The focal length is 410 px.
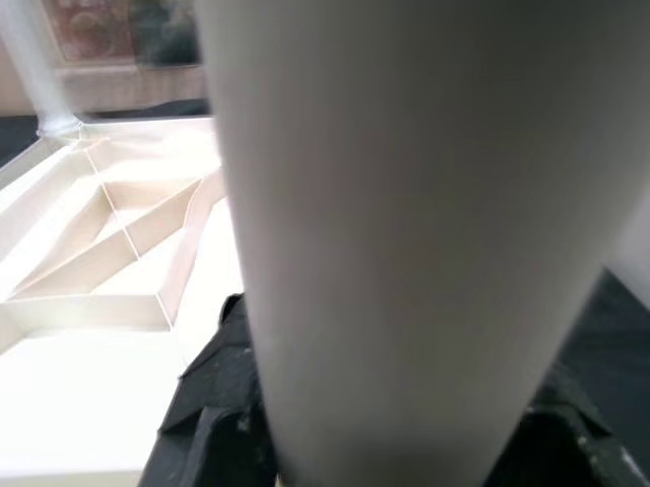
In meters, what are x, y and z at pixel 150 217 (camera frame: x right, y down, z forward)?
(-0.126, -0.014, 0.291)

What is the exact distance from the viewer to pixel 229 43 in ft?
0.14

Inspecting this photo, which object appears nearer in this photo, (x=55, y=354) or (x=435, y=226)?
(x=435, y=226)

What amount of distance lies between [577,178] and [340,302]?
0.03 meters

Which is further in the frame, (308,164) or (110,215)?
(110,215)

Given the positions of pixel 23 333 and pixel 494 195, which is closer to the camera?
pixel 494 195

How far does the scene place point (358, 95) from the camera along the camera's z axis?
0.137 ft

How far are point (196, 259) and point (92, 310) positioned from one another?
6.8 cm

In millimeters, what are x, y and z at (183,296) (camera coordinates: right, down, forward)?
(-87, 36, 248)

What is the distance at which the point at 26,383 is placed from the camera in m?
0.20

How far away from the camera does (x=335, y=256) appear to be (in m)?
0.05

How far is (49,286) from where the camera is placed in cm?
24.3

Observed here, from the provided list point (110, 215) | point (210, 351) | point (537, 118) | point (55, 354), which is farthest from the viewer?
point (110, 215)

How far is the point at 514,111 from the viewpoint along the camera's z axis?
0.04m

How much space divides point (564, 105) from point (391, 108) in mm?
17

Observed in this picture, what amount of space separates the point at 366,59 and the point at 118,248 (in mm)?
276

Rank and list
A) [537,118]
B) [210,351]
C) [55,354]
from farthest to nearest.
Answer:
[55,354] > [210,351] > [537,118]

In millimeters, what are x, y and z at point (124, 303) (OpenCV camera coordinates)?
(-116, 38, 232)

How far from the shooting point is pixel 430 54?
40 mm

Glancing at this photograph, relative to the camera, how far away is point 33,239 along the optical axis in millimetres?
285

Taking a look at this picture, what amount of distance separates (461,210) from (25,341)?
0.869 feet

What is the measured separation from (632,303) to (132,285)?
30.5cm

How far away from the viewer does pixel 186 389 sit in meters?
0.06
